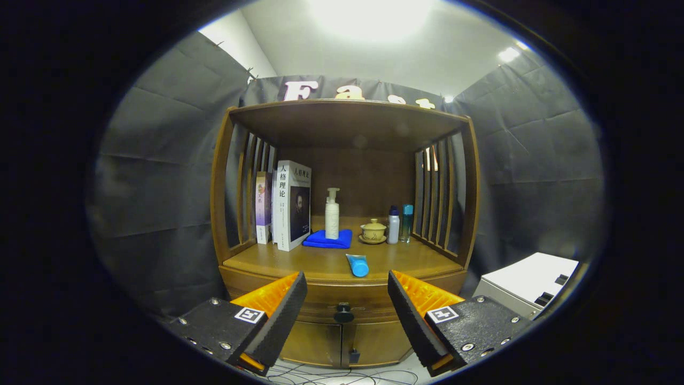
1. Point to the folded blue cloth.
(323, 242)
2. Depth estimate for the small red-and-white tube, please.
can't see any small red-and-white tube
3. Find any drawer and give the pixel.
(342, 296)
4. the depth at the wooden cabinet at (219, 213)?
28.8 cm
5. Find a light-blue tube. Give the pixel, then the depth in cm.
(358, 264), 30.2 cm
